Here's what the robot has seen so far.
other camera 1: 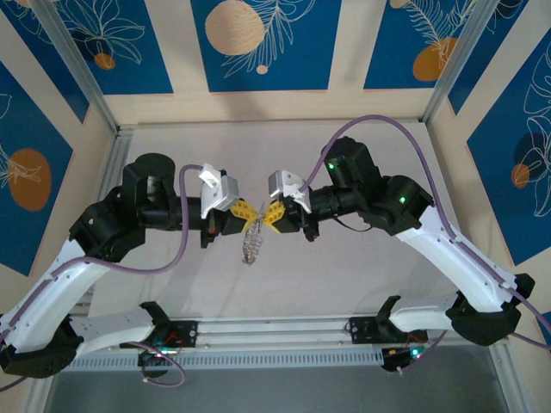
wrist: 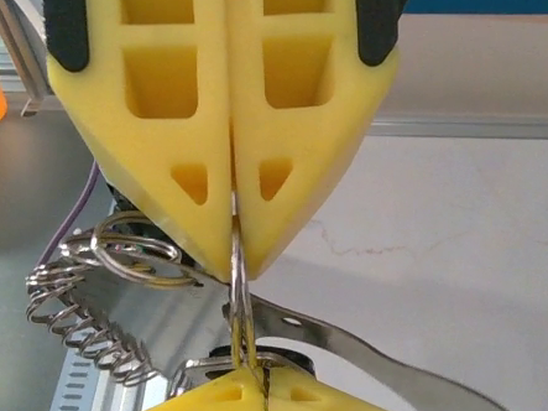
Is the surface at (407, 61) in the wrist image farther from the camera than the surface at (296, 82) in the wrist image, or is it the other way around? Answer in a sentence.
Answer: Comparing the surface at (407, 61) in the wrist image with the surface at (296, 82) in the wrist image, the object at greater depth is the surface at (407, 61) in the wrist image.
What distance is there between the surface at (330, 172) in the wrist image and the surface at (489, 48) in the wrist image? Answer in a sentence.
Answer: Measured point to point, the surface at (330, 172) in the wrist image and the surface at (489, 48) in the wrist image are 734mm apart.
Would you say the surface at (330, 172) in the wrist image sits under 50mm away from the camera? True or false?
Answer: False.
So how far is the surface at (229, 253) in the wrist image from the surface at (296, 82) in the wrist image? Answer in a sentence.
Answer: The surface at (296, 82) in the wrist image lies at a distance from the surface at (229, 253) in the wrist image of about 29mm.
